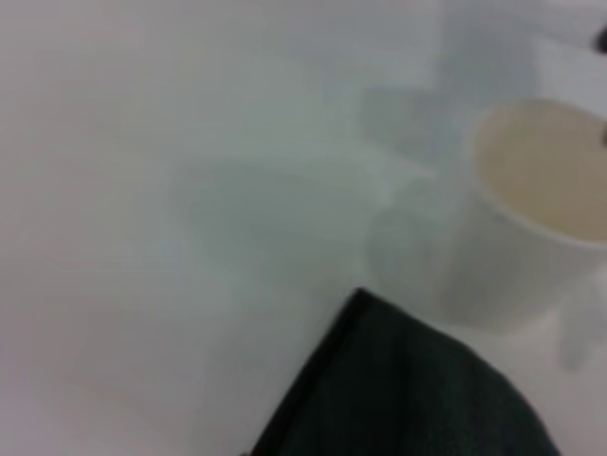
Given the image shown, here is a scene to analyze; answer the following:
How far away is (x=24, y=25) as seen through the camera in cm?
33.2

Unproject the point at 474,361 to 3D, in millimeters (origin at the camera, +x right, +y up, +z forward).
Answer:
(72, -53, 235)

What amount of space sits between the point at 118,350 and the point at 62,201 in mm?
80

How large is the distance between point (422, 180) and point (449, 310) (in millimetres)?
75

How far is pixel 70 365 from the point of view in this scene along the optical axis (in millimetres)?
219

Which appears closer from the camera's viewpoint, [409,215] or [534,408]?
[534,408]

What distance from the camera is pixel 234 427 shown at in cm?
21.3

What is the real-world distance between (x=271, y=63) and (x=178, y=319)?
173mm

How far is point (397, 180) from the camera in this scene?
0.30 m

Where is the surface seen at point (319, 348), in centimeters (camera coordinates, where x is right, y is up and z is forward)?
(0.9, -4.8, 23.5)

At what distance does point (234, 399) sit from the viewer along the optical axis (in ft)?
0.72

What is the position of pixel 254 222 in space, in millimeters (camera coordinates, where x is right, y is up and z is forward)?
(-20, 4, 269)

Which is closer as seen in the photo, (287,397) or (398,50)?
(287,397)

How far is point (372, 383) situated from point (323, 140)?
13.6 cm

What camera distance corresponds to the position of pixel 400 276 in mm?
261

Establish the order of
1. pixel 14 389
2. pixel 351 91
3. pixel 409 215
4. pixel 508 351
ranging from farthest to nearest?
pixel 351 91 → pixel 409 215 → pixel 508 351 → pixel 14 389

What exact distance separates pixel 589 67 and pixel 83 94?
1.015 ft

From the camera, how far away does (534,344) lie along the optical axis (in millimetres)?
248

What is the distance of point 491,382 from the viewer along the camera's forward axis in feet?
0.75

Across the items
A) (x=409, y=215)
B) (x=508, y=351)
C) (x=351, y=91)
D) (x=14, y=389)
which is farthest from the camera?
(x=351, y=91)

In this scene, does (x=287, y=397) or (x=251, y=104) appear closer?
(x=287, y=397)

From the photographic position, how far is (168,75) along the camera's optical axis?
32.2 centimetres

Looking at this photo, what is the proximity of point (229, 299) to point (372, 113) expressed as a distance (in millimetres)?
143
